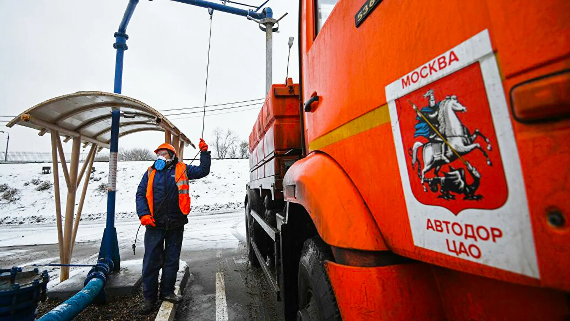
the worker near (165, 218) physical width: 0.54 m.
the blue work trousers near (160, 259) physical width: 0.37 m.
the blue hose near (75, 302) physical width: 0.14 m.
est. distance the blue work trousers near (160, 259) to the blue hose near (75, 302): 0.85 m.
the worker near (165, 218) overall length: 1.75 m.
